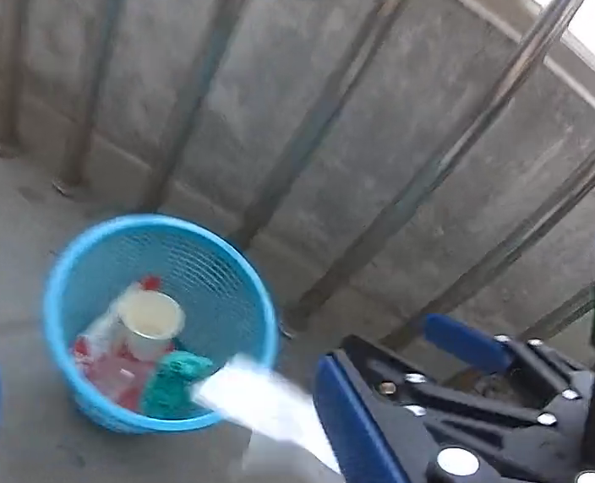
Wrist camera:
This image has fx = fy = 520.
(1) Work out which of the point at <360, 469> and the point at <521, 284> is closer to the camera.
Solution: The point at <360, 469>.
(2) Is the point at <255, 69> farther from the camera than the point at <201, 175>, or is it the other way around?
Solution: The point at <201, 175>.
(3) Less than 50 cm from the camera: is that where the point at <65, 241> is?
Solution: No.
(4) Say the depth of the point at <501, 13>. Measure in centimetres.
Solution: 57.8 cm.
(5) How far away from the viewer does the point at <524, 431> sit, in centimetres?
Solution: 17.8 cm.
